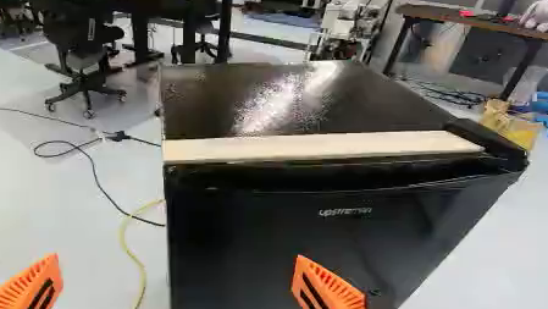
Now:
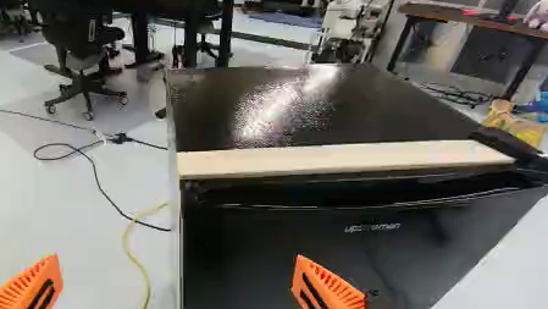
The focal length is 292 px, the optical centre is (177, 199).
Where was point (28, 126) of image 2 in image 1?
[29, 124]
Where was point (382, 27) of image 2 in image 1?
[380, 28]
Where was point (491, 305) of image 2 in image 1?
[481, 301]
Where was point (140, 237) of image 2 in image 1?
[137, 232]
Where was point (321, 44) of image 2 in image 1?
[320, 44]
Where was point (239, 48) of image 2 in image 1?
[238, 48]
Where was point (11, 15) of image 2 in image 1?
[13, 14]
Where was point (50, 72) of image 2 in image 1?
[51, 71]
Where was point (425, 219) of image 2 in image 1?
[396, 204]
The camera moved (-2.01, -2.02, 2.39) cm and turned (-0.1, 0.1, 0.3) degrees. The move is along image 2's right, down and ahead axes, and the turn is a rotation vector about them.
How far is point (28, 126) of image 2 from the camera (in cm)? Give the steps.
Match in image 1: (29, 124)
Lens distortion: small
Without the rotation = (29, 124) rotated by (0.1, -0.1, -0.3) degrees = (28, 124)
Disparity in y = 124 - 126 = -2 px, too small to triangulate
Depth by eye ≈ 209.3 cm
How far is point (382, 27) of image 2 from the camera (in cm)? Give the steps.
Match in image 1: (380, 28)
Lens distortion: small
Without the rotation = (380, 28) rotated by (0.1, -0.1, -0.3) degrees = (379, 26)
Disparity in x = 379 - 382 = -3 px, too small to triangulate
Depth by eye ≈ 266.1 cm
